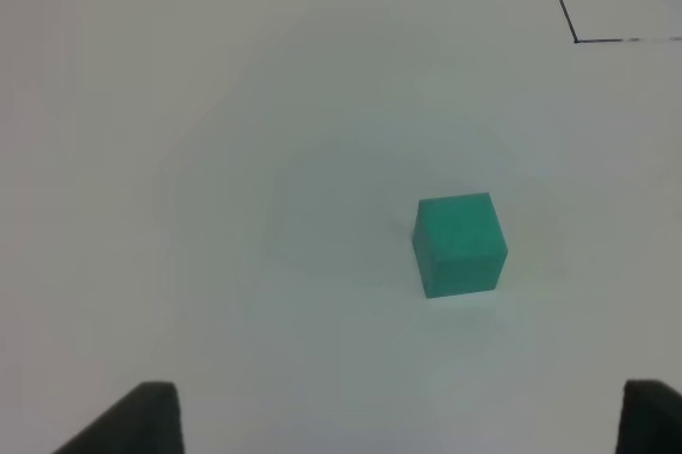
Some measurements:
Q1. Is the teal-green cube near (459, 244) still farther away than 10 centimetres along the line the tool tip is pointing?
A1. Yes

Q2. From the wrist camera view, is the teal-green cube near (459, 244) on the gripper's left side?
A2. No

